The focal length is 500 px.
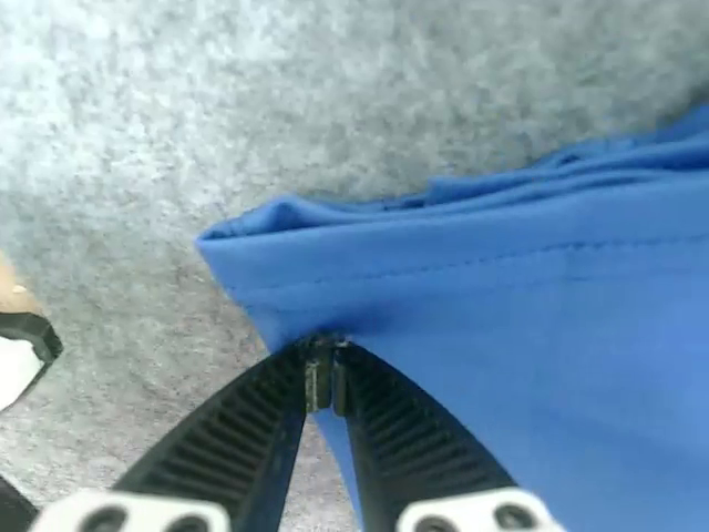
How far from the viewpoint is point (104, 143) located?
105 mm

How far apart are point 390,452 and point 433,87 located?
0.226ft

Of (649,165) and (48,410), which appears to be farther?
(48,410)

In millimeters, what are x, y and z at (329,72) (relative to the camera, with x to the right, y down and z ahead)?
(-7, -37, 96)

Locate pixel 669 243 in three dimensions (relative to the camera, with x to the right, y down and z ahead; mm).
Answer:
(62, -5, 102)

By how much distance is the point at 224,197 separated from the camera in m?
0.112

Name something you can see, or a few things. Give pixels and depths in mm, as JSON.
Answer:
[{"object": "blue shirt", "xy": [499, 334], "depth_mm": 125}]

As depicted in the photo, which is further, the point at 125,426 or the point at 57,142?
the point at 125,426

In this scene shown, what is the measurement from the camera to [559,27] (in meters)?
0.089

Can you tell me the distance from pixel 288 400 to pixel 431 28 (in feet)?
0.254

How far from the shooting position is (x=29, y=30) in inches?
3.64

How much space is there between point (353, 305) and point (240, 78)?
0.184 feet

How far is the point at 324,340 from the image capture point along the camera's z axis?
0.126 meters

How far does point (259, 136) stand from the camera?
10.4 cm

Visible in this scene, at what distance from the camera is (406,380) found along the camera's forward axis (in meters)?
0.111

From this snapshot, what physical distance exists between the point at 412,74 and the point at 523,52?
0.067ft

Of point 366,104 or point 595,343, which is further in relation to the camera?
point 595,343

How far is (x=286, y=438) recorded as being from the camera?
0.100m
